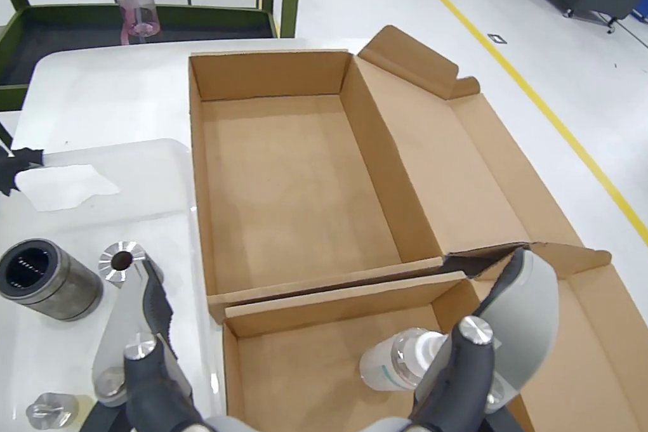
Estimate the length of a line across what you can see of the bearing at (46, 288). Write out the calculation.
True size ≈ 5.6 cm
Opposite edges: (36, 312), (63, 249)
Size in the image = √((63 − 36)² + (312 − 249)²) = 69 px
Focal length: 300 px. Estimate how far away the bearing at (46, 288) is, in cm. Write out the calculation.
Depth = focal length × true size / size in the image = 300 × 5.6 / 69 = 24.3 cm
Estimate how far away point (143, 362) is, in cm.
7.9
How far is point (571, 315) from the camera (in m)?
0.334
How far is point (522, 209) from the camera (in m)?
0.422
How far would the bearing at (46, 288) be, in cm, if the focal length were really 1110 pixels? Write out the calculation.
Depth = focal length × true size / size in the image = 1110 × 5.6 / 69 = 90.1 cm
